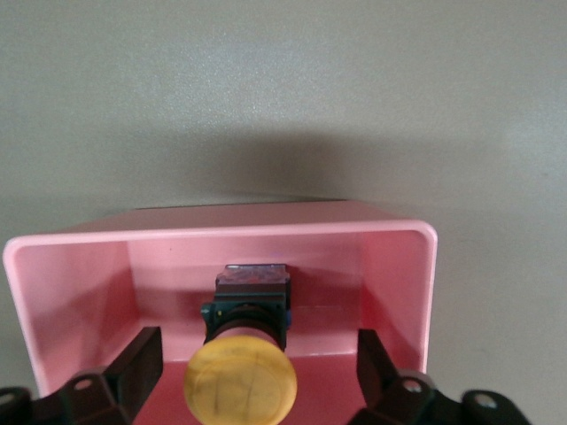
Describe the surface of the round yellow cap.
It looks worn and scuffed, with faint lines and darker patches.
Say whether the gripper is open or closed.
Open
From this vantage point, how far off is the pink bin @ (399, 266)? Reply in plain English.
Around 14.3 cm.
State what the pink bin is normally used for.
Holding or storing items
